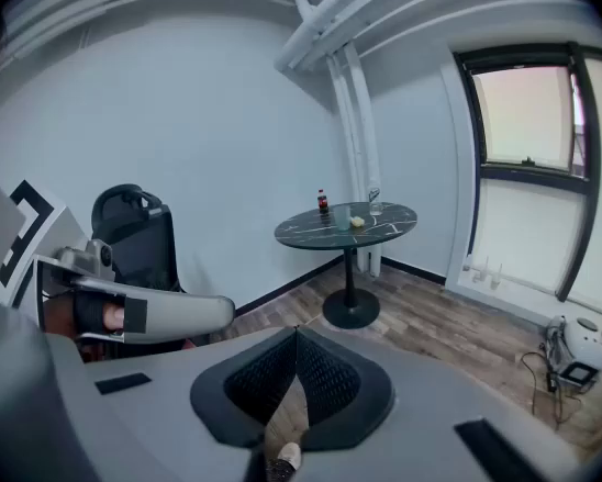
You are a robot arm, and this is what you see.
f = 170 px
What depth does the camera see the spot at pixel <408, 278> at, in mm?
1335 mm.
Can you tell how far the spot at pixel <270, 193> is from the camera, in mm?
1253 mm.
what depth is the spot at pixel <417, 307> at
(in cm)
101.9 cm.
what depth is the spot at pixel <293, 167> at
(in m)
1.311 m.
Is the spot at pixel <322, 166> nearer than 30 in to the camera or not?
No.
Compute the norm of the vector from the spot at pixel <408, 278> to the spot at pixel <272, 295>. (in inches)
48.6 in.
